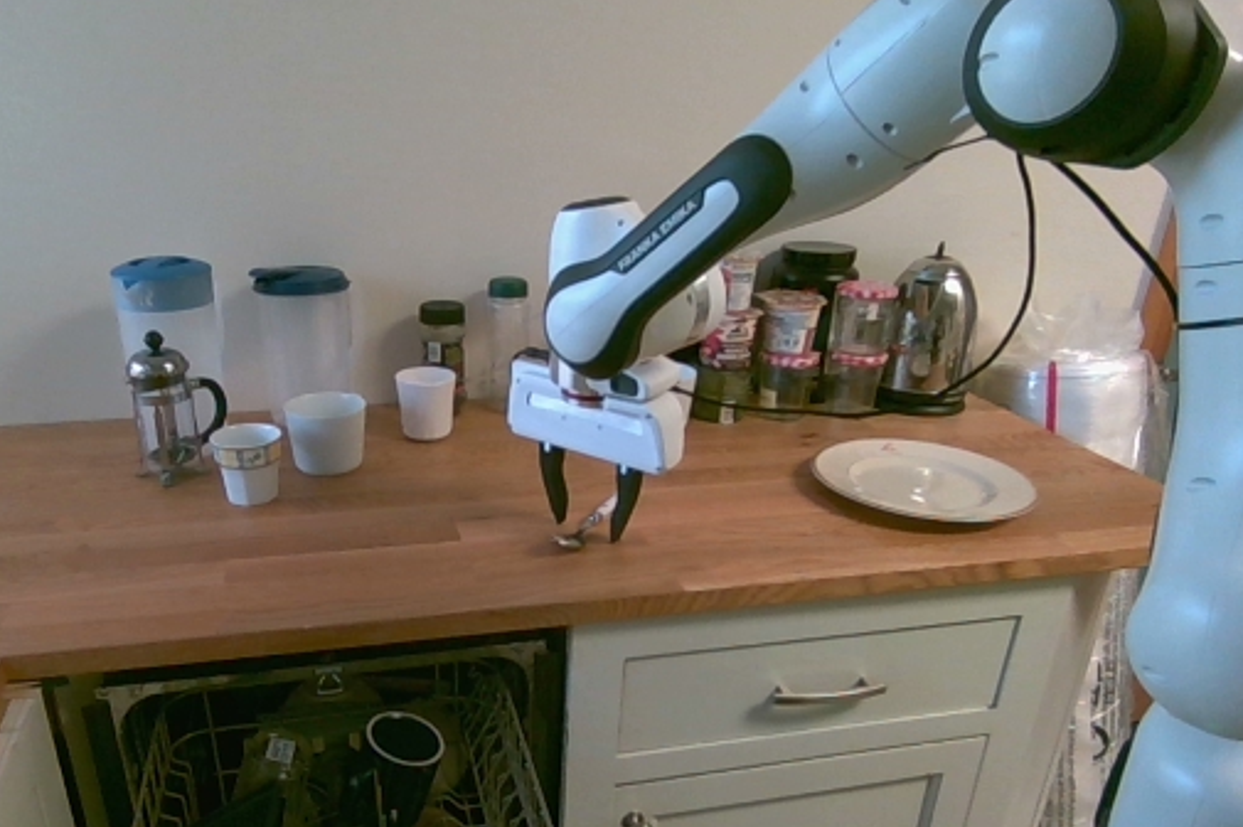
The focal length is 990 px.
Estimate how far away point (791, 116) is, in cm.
68.4
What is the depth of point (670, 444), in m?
0.959
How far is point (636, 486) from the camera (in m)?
1.017
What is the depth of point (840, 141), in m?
0.669
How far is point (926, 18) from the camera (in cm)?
60.6
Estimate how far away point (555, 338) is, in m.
0.836
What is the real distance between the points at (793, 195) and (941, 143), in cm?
9.7
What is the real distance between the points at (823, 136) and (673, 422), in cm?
33.2
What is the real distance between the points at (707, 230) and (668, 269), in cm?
4.4
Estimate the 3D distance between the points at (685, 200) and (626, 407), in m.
0.259
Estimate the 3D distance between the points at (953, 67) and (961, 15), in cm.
2.9
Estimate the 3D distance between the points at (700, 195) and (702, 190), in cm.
0.4
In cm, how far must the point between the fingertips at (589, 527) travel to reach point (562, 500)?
4.4
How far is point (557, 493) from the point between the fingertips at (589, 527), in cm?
5.2
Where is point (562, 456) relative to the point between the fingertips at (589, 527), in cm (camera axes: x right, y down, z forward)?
-3.1, -7.8, -1.1
